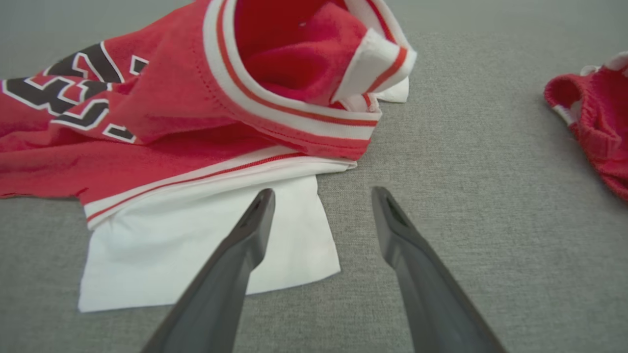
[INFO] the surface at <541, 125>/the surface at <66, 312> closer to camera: the surface at <66, 312>
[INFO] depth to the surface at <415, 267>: 7.4 cm
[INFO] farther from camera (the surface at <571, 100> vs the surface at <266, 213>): the surface at <571, 100>
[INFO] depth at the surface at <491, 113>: 18.8 cm
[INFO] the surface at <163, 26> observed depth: 18.4 cm
